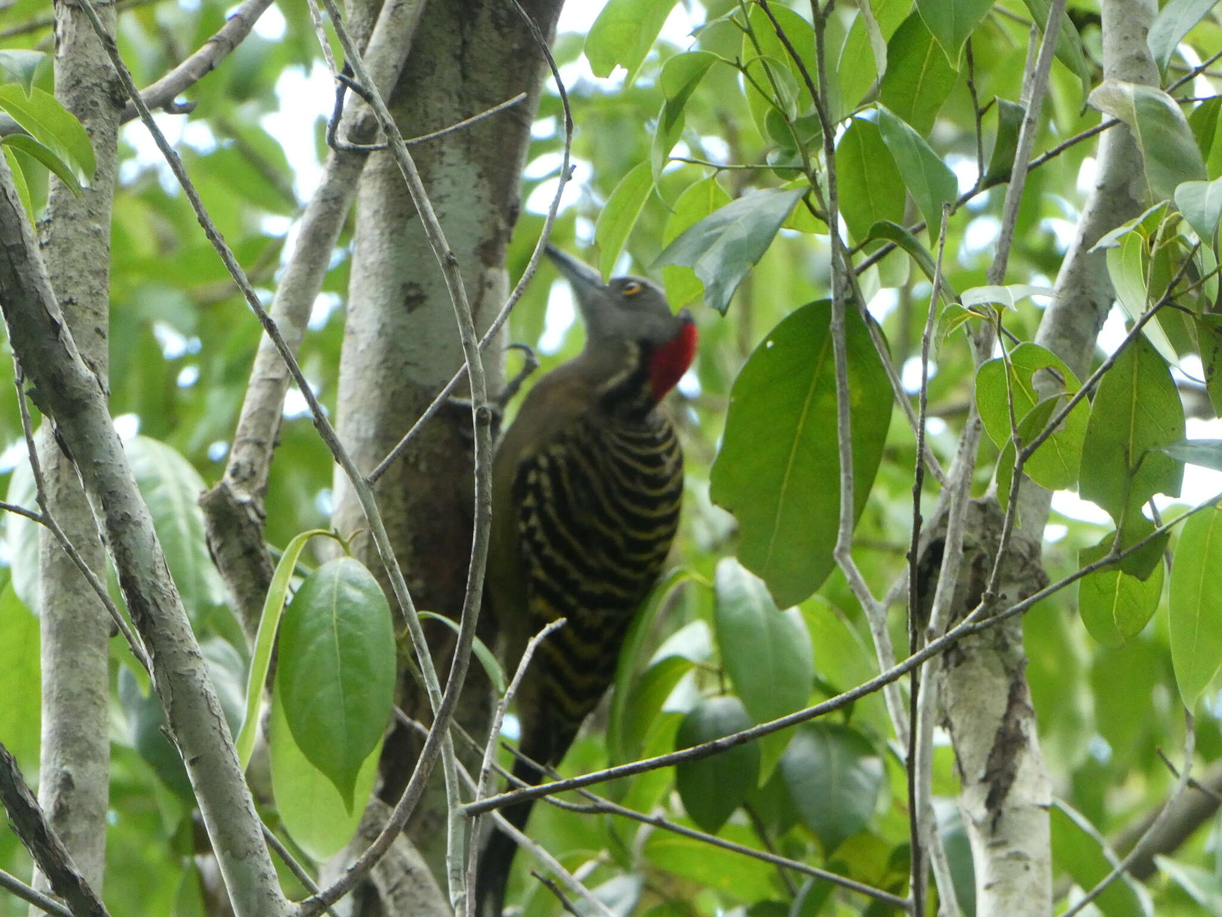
Input: Checking: how far is the thin twig at (x=59, y=532) from my camera right now?
a: 16 cm
b: 28 cm
c: 92 cm
d: 51 cm
Output: d
Input: Roughly how far is the spot at pixel (x=24, y=730) from the spot at pixel (x=781, y=553) in the actual scene?
a: 27 cm
b: 46 cm
c: 77 cm
Output: a
Input: Which is farther away in this picture, the spot at pixel (x=326, y=658) or the spot at pixel (x=781, y=553)?
a: the spot at pixel (x=781, y=553)
b: the spot at pixel (x=326, y=658)
Output: a
Input: Find the depth of the drooping leaf at (x=798, y=448).
a: 29 cm
b: 62 cm
Output: b
